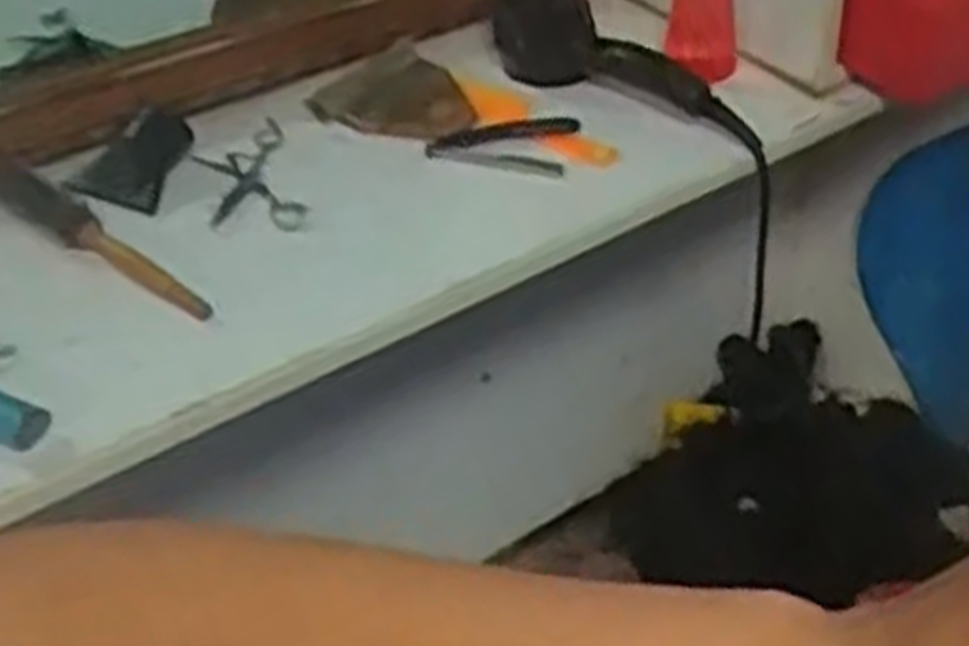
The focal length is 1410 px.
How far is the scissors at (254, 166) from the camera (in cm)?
111.3
